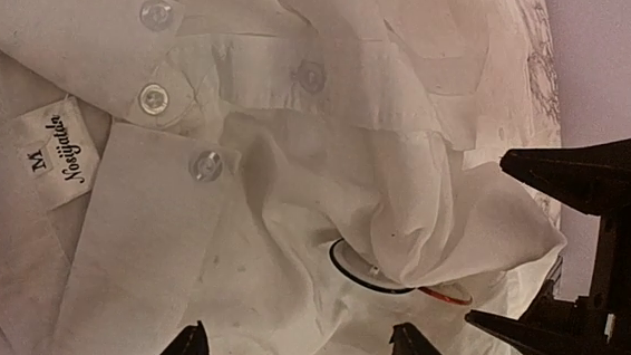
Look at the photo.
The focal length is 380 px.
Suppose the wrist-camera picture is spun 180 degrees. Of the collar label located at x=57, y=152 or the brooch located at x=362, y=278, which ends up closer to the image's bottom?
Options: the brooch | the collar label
the collar label
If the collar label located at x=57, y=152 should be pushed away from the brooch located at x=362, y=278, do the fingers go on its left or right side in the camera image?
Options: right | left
right
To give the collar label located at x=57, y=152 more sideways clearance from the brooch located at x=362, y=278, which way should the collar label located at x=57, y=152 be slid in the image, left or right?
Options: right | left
left
